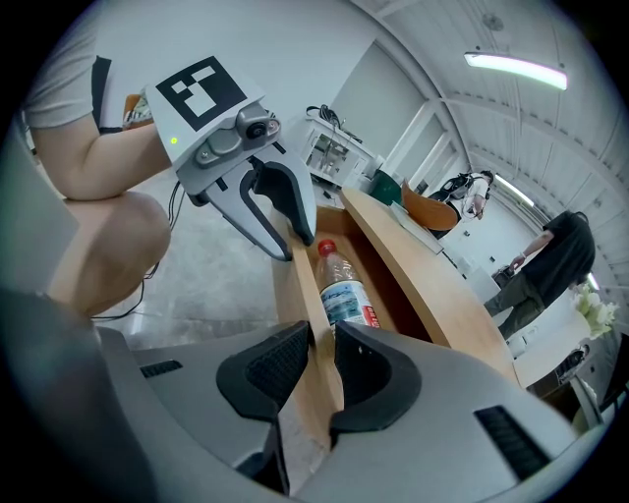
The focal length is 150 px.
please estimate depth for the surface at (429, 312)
It's about 13 centimetres away.
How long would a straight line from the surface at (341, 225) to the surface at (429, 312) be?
Just about 27 centimetres.
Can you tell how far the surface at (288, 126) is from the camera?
169 centimetres from the camera.
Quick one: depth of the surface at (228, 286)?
Estimated at 50 centimetres.
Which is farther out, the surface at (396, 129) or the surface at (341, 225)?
The surface at (396, 129) sits farther back.
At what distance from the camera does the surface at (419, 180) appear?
Estimated at 324 centimetres.
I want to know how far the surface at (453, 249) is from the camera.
Its depth is about 384 centimetres.
